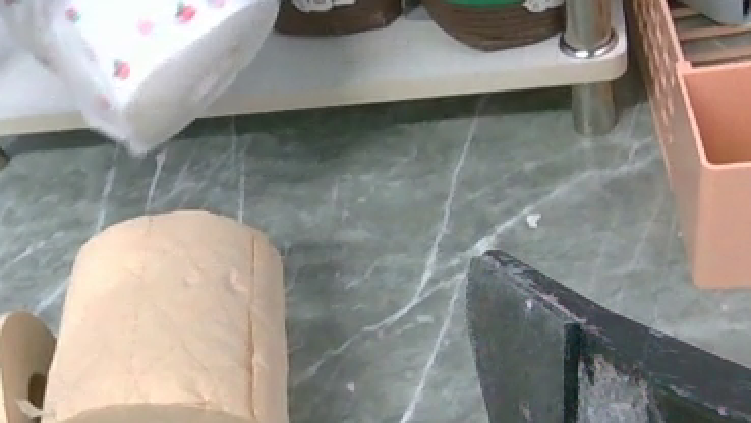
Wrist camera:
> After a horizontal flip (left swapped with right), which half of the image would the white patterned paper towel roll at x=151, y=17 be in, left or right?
right
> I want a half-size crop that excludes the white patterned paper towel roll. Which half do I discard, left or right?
left
